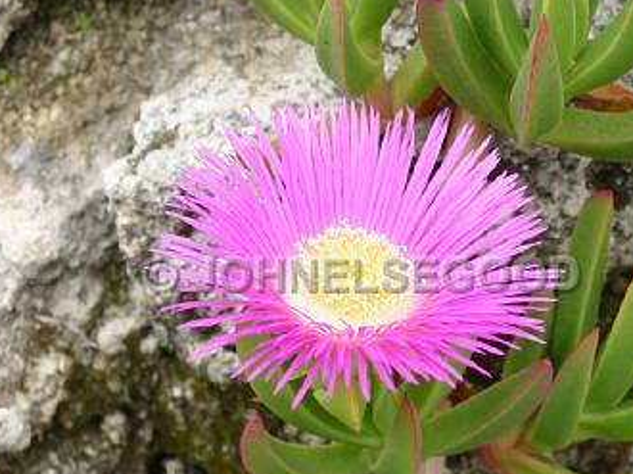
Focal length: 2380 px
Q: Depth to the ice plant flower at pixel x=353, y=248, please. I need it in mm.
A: Depth: 513 mm.
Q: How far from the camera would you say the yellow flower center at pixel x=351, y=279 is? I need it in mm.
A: 519 mm from the camera.
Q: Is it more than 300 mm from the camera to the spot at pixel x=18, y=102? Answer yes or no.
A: yes
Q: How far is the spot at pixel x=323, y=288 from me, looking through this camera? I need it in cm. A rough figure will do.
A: Depth: 52 cm.
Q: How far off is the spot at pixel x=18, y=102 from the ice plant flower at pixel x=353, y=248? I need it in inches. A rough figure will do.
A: I get 5 in.
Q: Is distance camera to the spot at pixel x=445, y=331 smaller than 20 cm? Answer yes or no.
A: no
